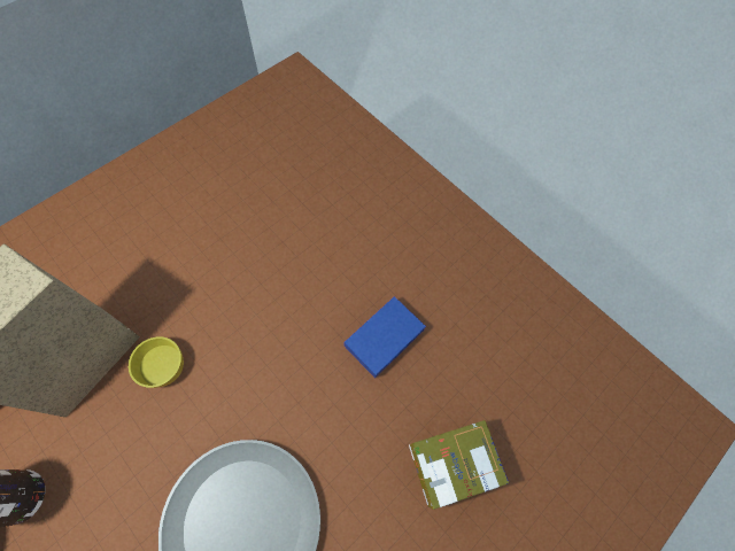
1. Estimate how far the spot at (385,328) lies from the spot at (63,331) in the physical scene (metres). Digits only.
0.339
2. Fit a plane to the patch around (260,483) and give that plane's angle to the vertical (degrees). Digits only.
90
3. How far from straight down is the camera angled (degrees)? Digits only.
24
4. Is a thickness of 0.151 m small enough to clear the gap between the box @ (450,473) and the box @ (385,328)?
no
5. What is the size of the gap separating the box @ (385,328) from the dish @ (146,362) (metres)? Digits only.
0.192
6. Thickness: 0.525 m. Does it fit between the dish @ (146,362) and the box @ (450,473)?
no
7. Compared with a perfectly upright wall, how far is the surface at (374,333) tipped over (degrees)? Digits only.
90
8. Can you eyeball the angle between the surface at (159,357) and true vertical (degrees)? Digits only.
90
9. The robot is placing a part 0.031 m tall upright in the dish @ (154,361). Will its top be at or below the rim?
no
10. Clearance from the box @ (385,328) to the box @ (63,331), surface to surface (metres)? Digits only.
0.254
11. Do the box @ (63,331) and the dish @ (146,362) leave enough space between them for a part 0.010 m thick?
yes
